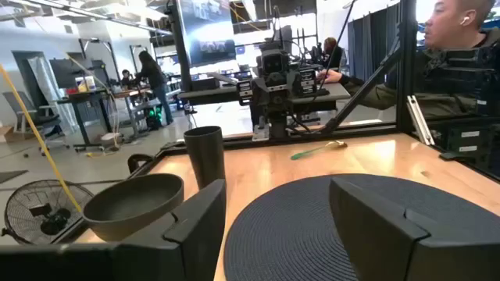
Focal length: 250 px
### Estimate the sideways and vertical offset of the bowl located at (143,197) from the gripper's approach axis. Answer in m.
left 0.208m, down 0.194m

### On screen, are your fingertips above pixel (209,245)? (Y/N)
Y

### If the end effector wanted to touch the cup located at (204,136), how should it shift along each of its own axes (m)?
left 0.101m, down 0.097m, forward 0.356m

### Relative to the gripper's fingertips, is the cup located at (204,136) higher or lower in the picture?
higher

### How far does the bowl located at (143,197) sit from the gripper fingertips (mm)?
412mm

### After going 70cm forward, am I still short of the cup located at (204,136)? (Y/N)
N

